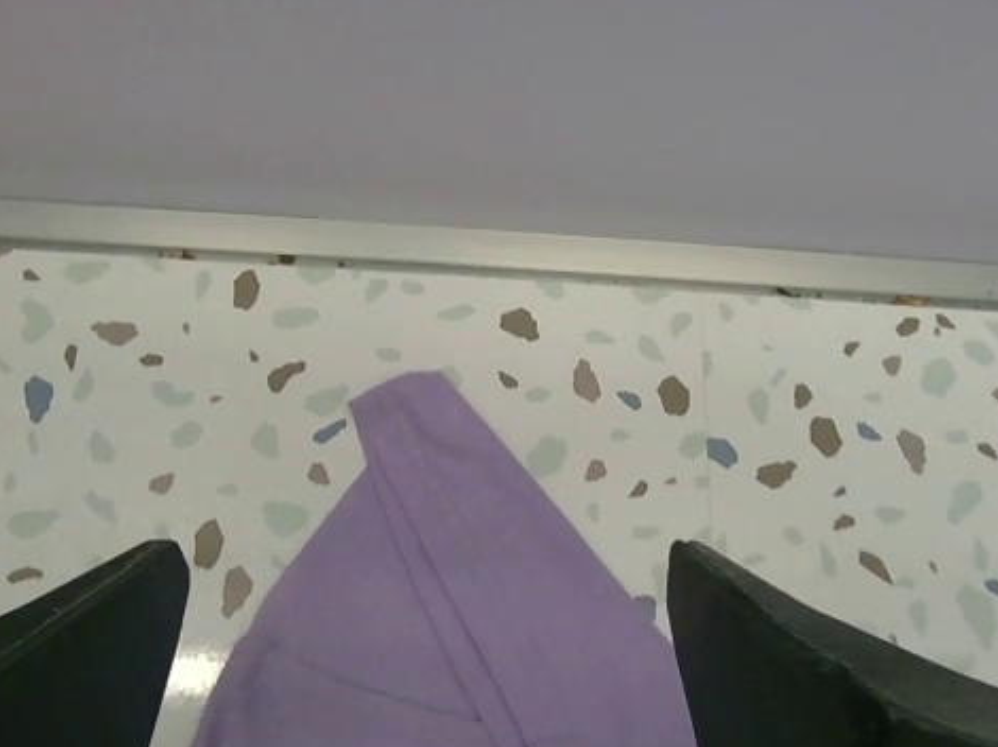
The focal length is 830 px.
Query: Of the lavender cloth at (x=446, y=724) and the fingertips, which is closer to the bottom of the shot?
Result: the lavender cloth at (x=446, y=724)
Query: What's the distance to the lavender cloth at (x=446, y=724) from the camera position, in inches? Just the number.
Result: 12.9
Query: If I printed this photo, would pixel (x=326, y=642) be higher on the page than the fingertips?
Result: no
